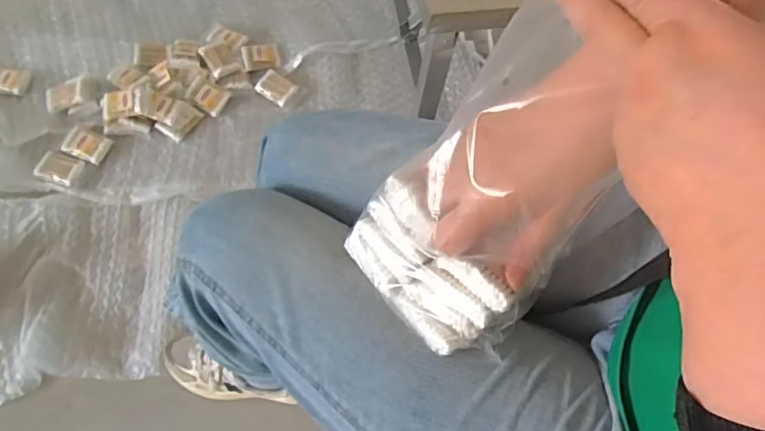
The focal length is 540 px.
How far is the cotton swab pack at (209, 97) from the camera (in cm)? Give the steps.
Opposite edges: (195, 91), (223, 108)
Actual size ~ 6.6 cm
Apparent size = sqrt((223 - 195)**2 + (108 - 91)**2) = 33 px
Depth = focal length * actual size / apparent size = 540 * 6.6 / 33 = 108.0 cm
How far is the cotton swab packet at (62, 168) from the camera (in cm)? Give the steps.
Opposite edges: (39, 160), (79, 177)
Actual size ~ 7.8 cm
Apparent size = sqrt((79 - 39)**2 + (177 - 160)**2) = 43 px
Depth = focal length * actual size / apparent size = 540 * 7.8 / 43 = 98.0 cm
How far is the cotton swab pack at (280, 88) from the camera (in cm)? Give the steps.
Opposite edges: (259, 80), (292, 102)
Actual size ~ 8.1 cm
Apparent size = sqrt((292 - 259)**2 + (102 - 80)**2) = 40 px
Depth = focal length * actual size / apparent size = 540 * 8.1 / 40 = 109.3 cm
